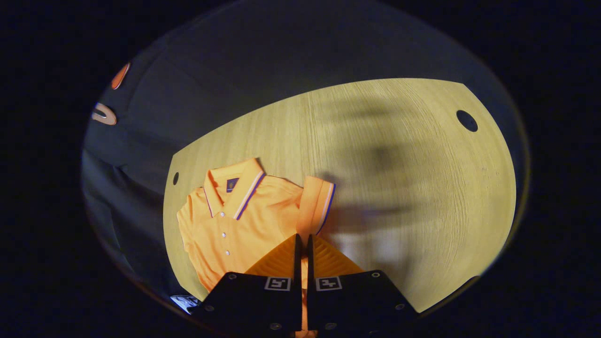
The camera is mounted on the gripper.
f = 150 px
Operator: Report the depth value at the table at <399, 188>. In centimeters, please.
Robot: 16.2 cm.
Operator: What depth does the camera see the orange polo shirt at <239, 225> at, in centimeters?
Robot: 22.9 cm.
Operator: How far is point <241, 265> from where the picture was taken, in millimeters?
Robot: 202 mm.
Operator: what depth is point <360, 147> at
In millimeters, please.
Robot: 200 mm.
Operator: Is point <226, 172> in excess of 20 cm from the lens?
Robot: Yes.
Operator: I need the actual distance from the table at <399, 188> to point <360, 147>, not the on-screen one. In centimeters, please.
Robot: 8.3 cm.
